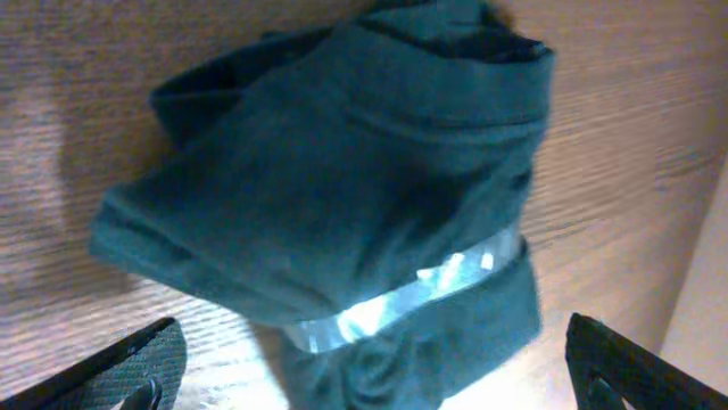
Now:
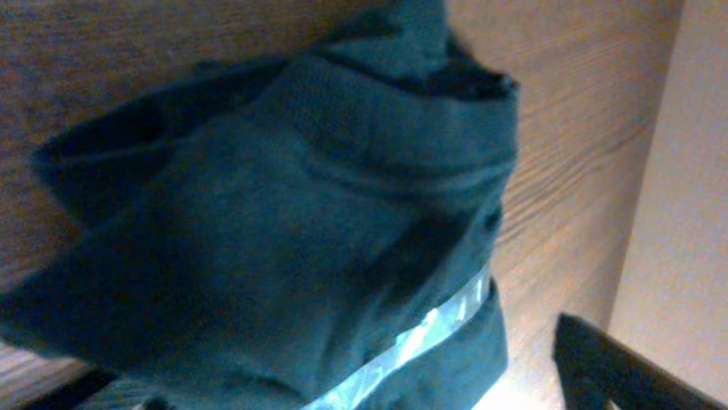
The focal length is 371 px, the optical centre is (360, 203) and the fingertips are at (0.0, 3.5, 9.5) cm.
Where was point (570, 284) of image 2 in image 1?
[622, 297]
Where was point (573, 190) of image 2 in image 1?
[636, 203]
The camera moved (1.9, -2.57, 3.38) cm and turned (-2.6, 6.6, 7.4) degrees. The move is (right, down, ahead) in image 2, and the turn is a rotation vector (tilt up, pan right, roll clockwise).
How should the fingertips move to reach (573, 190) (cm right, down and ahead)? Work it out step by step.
In image 1: (636, 203)
Lens distortion: small
Without the rotation = (636, 203) rotated by (2.6, -6.6, -7.4) degrees = (572, 156)
Shift in y = 156 − 190 = -34 px
Pixels from centre = 156 − 203 = -47 px
Depth = (focal length × move down − pixels from centre × move ahead) ÷ shift = (371 × (-2.57) − (-47) × 3.38) ÷ (-34) = (-953.47 − (-158.86)) ÷ (-34) = -794.61 ÷ (-34) = 23.4 cm
Right of the camera ≈ 13.6 cm
Down from the camera ≈ -0.8 cm
From the fingertips = (right, down, depth) − fingertips = (13.6, -0.8, 23.4) − (0.0, 3.5, 9.5) = (13.6, -4.3, 13.9) cm
Between the fingers? no
